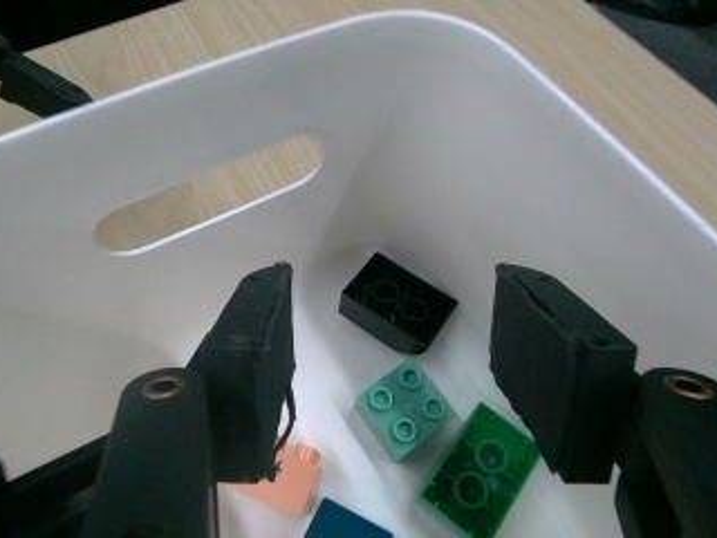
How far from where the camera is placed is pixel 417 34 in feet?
0.473

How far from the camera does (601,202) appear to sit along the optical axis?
0.427ft

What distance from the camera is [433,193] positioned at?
19.1 cm

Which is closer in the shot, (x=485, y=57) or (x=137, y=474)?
(x=137, y=474)

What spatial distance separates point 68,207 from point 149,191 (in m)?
0.023

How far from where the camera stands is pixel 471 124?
0.156 m

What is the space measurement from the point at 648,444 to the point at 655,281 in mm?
76

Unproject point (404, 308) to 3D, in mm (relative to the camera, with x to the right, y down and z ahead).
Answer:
(21, 18, 226)

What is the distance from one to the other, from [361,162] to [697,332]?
4.75 inches

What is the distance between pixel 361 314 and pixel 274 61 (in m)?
0.126

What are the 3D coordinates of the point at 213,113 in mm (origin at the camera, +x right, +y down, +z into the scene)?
(-41, -45, 139)

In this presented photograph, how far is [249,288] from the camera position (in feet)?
0.296

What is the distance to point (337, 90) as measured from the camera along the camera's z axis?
0.154m

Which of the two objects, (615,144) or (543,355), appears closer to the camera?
(543,355)

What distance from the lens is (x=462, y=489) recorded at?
0.625ft

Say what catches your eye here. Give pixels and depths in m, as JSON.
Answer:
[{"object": "bricks", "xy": [406, 411], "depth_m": 0.207}, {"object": "bin", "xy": [550, 124], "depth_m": 0.133}]

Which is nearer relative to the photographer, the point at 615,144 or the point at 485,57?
the point at 615,144

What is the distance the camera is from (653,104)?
0.332 metres
